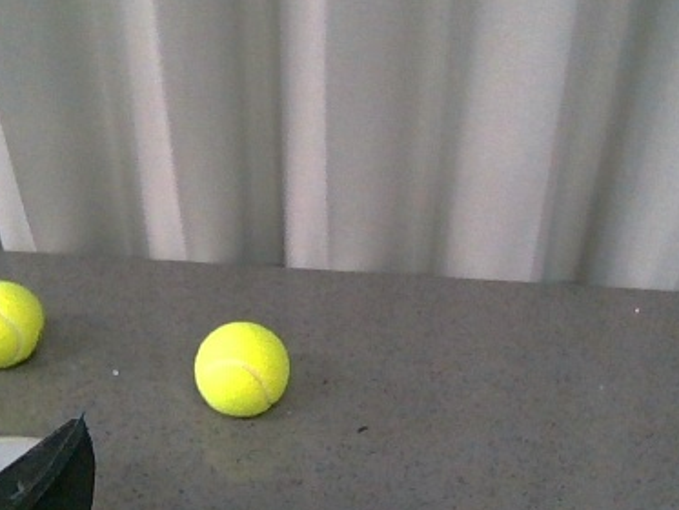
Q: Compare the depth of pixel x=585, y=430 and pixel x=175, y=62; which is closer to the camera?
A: pixel x=585, y=430
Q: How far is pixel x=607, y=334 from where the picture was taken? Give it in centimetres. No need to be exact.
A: around 64cm
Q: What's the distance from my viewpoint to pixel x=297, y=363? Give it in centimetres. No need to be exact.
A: around 58cm
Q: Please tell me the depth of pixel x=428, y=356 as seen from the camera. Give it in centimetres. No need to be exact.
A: around 60cm
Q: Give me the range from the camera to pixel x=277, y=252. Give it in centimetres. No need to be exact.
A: around 74cm
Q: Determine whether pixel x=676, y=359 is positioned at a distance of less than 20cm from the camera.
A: no
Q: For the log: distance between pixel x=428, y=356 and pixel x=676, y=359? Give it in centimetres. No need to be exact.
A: around 21cm
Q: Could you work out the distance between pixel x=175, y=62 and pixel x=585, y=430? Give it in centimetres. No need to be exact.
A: around 44cm
